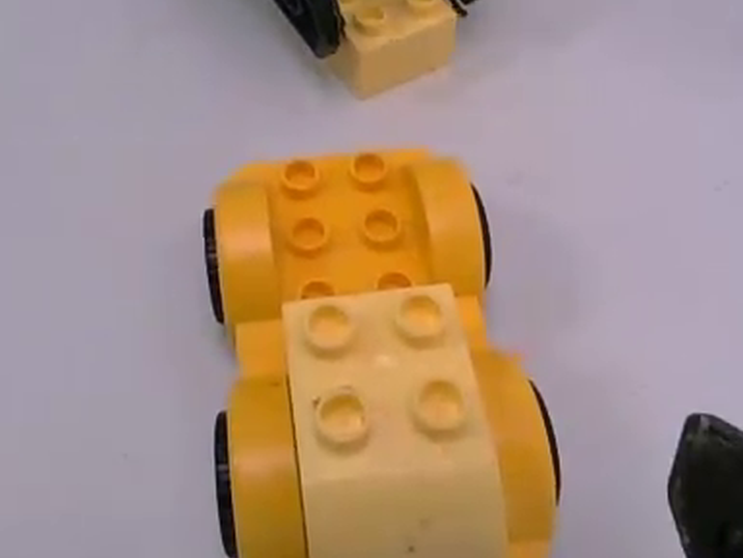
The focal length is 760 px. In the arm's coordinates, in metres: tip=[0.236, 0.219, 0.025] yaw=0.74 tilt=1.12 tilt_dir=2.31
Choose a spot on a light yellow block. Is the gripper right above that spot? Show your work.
Light yellow block: at (404, 466)
Going straight down, the gripper lands at: (308, 525)
Offset right in the image ≈ 0.015 m
Offset up in the image ≈ 0.008 m
Image right, in the arm's axes = (cos(yaw), sin(yaw)) = (cos(0.74), sin(0.74)) = (0.738, 0.674)
Image up, in the arm's axes = (-sin(yaw), cos(yaw)) = (-0.674, 0.738)
Move = offset right × image right + offset up × image up = 0.015 × (0.738, 0.674) + 0.008 × (-0.674, 0.738) = (0.006, 0.016) m
New position = tip + move = (0.236, 0.219) + (0.006, 0.016) = (0.242, 0.235) m
Distance to move = √(0.006² + 0.016²) = 0.017 m
Lined up (within 0.02 m)? 0.017 < 0.02, so yes
